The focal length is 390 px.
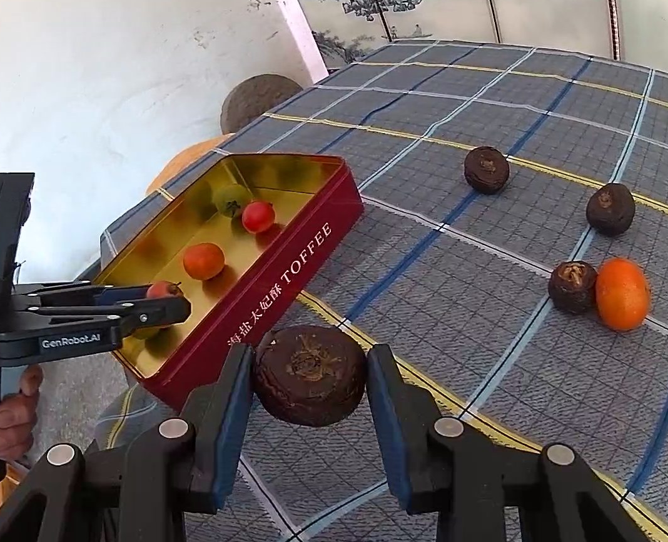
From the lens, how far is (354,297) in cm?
27.0

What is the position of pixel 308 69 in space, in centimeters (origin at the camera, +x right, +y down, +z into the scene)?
(-11.8, -103.8, 179.0)

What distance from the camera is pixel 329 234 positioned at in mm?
303

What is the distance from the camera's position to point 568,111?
34.2 centimetres

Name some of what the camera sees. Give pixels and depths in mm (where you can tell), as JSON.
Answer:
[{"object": "dark brown water chestnut", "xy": [310, 384]}, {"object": "tin", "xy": [274, 282], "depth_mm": 266}, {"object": "orange mandarin", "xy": [622, 293], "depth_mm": 164}, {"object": "checked tablecloth", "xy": [500, 395], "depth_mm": 186}]

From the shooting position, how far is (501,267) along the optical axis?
0.798 feet

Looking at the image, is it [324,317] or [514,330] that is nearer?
[514,330]

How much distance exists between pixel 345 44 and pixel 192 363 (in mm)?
1699

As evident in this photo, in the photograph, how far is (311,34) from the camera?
161.9 cm

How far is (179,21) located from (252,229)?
153.3 cm

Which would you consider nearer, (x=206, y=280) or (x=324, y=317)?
(x=324, y=317)

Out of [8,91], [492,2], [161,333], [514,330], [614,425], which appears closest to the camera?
[614,425]

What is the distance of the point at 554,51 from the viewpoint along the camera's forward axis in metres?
0.462

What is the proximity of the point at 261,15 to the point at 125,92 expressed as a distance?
2.423ft

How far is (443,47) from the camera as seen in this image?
23.48 inches

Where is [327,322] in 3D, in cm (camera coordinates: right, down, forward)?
(-0.4, 3.5, 26.2)

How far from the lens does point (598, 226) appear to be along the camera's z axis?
0.223 metres

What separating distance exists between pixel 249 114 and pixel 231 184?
1.373 m
